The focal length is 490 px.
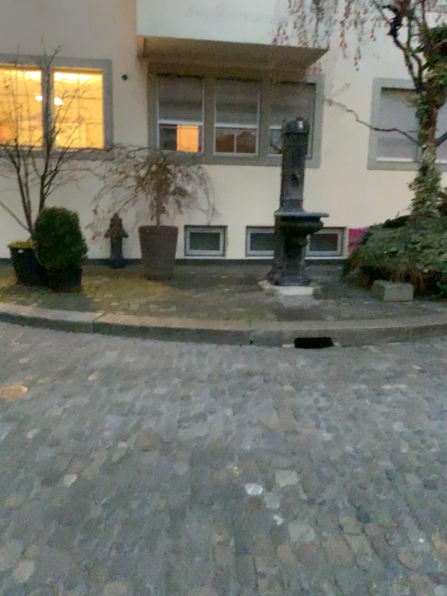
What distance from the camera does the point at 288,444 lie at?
263 centimetres

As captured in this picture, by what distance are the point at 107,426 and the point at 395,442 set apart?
1.60m

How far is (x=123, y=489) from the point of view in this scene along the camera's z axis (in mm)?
2162

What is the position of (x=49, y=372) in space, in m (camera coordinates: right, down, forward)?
(-1.26, 0.59, 3.57)

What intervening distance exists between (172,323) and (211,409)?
197 centimetres

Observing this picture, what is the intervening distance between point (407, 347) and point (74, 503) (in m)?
3.62

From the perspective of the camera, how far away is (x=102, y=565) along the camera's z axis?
1702mm

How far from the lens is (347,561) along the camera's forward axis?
1.78 m

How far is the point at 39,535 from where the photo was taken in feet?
6.06

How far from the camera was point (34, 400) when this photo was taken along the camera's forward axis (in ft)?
10.0

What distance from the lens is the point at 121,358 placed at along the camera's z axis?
13.1 ft

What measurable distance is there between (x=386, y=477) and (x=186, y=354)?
2.22 metres

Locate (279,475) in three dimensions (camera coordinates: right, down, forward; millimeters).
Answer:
(268, 867, 2330)

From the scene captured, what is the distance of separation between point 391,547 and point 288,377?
1.92 metres

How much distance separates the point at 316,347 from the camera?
4703 mm

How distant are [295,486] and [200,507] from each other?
1.52 feet

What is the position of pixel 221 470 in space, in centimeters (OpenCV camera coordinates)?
(-1, 85, 235)

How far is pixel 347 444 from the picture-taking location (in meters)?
2.65
